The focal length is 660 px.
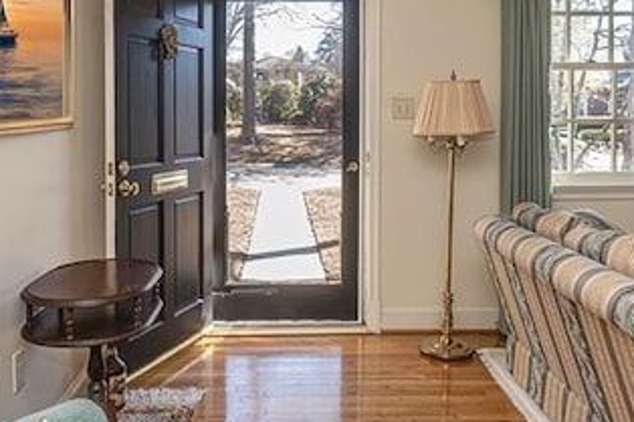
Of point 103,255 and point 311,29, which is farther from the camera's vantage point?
point 311,29

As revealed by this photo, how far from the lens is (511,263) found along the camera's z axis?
274 centimetres

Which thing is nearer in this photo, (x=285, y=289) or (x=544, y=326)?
(x=544, y=326)

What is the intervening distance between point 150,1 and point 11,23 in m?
1.15

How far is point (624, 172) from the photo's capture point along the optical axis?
4043mm

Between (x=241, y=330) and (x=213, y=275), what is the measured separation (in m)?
0.36

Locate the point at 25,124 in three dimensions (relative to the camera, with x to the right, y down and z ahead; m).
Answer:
(-1.00, -0.30, 2.23)

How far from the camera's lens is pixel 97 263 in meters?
2.60

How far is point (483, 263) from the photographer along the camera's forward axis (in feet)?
13.2

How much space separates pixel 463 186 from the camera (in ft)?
13.0

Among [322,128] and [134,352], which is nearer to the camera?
[134,352]

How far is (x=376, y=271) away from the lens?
4.01 metres

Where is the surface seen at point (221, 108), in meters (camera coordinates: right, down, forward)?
(-0.58, -0.62, 3.92)

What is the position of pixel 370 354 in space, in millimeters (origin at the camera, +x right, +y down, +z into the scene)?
(287, 763, 3715)

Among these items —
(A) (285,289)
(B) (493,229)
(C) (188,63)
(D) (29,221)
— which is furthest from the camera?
(A) (285,289)

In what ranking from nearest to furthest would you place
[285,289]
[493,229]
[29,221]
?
1. [29,221]
2. [493,229]
3. [285,289]

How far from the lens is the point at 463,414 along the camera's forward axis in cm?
302

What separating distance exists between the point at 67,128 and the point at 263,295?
5.89 ft

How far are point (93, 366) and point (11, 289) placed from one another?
1.29 ft

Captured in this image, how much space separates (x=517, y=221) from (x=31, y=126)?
6.99 ft

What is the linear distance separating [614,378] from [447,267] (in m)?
1.76

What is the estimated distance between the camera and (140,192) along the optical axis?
318 cm

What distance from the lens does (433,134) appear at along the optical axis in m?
3.51
